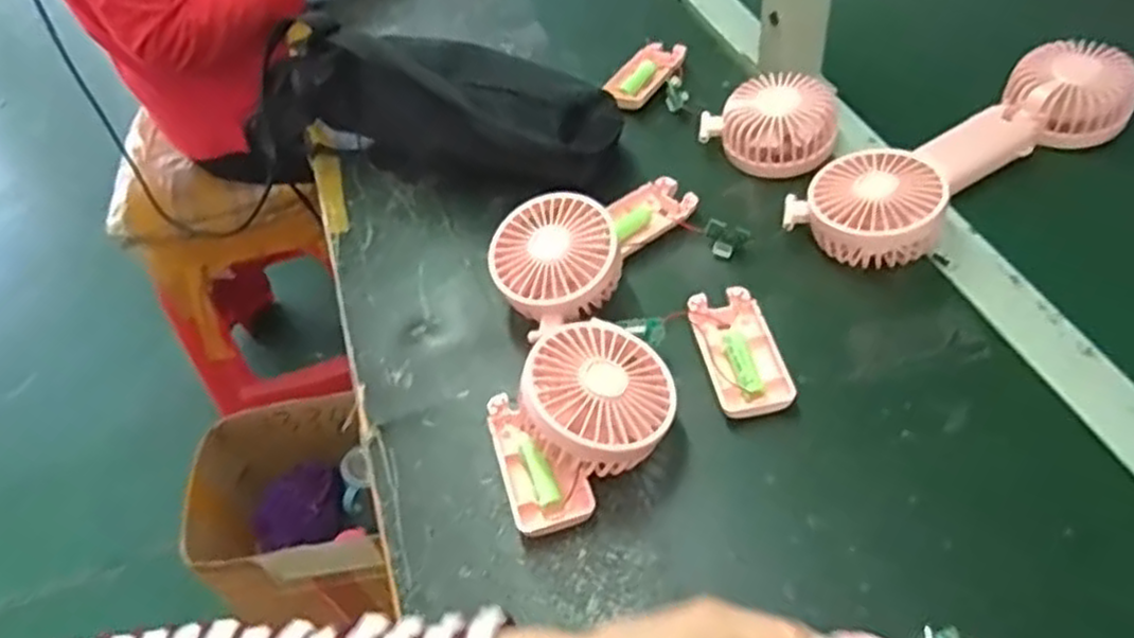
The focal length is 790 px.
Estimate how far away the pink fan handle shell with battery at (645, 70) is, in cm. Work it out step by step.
Edges: (616, 104), (683, 44)
Physical size ≈ 8.2 cm
Apparent size = √((683 − 616)² + (104 − 44)²) = 90 px
Distance = focal length × physical size / apparent size = 790 × 8.2 / 90 = 72.0 cm
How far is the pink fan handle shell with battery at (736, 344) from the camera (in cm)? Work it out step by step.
Edges: (727, 288), (773, 413)
Physical size ≈ 8.6 cm
Apparent size = √((773 − 727)² + (413 − 288)²) = 133 px
Distance = focal length × physical size / apparent size = 790 × 8.6 / 133 = 51.1 cm
